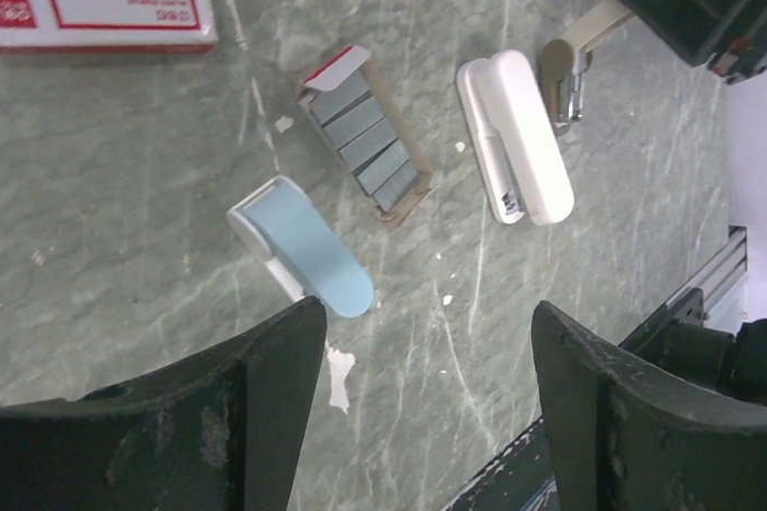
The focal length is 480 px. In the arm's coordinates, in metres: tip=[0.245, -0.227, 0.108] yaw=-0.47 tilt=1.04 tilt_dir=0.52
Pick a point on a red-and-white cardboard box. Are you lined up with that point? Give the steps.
Red-and-white cardboard box: at (41, 16)
Where the gripper would land, going straight down: (322, 280)
Offset right in the image ~ -0.086 m
Offset up in the image ~ 0.089 m
Image right, in the arm's axes = (cos(yaw), sin(yaw)) = (cos(-0.47), sin(-0.47)) = (0.892, -0.453)
Image up, in the arm's axes = (-sin(yaw), cos(yaw)) = (0.453, 0.892)
Move = offset right * image right + offset up * image up = -0.086 * (0.892, -0.453) + 0.089 * (0.453, 0.892) = (-0.036, 0.118) m
Target = tip + move = (0.245, -0.227) + (-0.036, 0.118) = (0.209, -0.109) m
Length of the move = sqrt((-0.036)**2 + 0.118**2) = 0.123 m
Lined up (within 0.02 m)? 0.123 >= 0.02, so no
